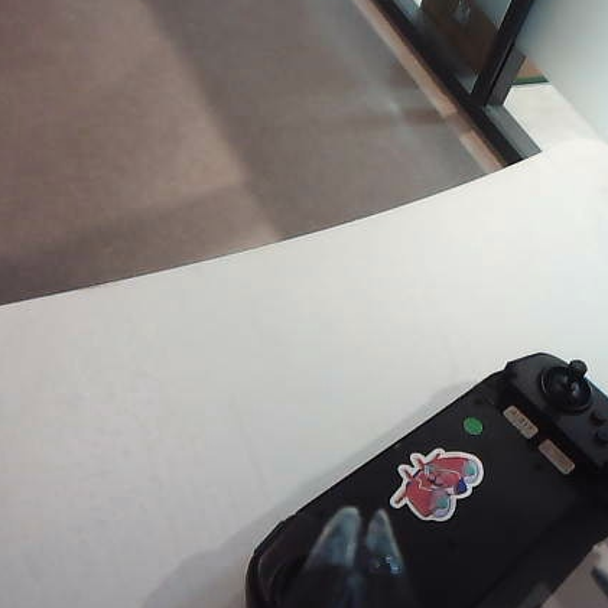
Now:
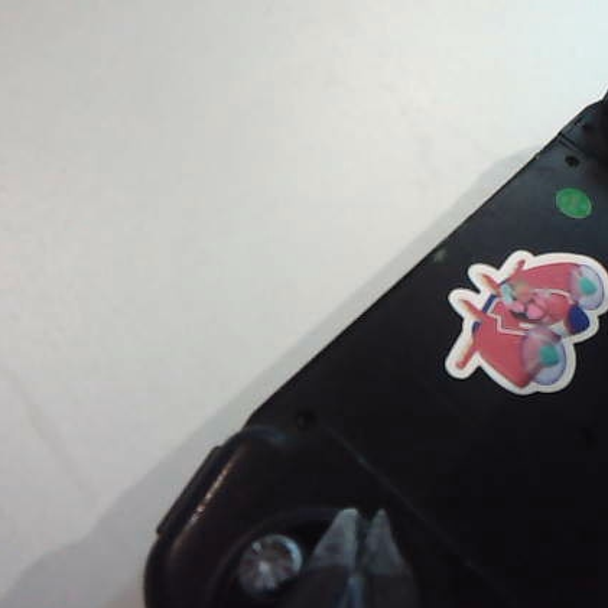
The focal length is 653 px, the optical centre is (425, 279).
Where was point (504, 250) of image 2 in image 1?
[430, 447]
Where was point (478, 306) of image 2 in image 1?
[411, 474]
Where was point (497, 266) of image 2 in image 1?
[425, 455]
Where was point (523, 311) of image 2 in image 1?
[434, 479]
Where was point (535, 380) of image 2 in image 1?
[432, 514]
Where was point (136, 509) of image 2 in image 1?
[243, 539]
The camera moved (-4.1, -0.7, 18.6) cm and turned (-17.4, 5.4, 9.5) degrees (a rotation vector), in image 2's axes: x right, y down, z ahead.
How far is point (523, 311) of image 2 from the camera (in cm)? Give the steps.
Same point in image 1: (434, 479)
Lens distortion: small
With the camera's turn undone = (434, 479) rotated by (17.4, -5.4, -9.5) degrees = (389, 277)
Disparity in x = 389 - 523 = -134 px
Pixels from centre = 389 - 425 = -36 px
Depth = (focal length · move right - pixels from centre · move ahead) / disparity = (653 · (-4.1) - (-36) · 18.6) / (-134) = (-2677.3 - (-669.6)) / (-134) = -2007.7 / (-134) = 15.0 cm
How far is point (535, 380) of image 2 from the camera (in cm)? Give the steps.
Same point in image 1: (432, 514)
Lens distortion: small
With the camera's turn undone = (432, 514) rotated by (17.4, -5.4, -9.5) degrees = (392, 308)
Disparity in x = 392 - 535 = -143 px
Pixels from centre = 392 - 425 = -33 px
Depth = (focal length · move right - pixels from centre · move ahead) / disparity = (653 · (-4.1) - (-33) · 18.6) / (-143) = (-2677.3 - (-613.8)) / (-143) = -2063.5 / (-143) = 14.4 cm
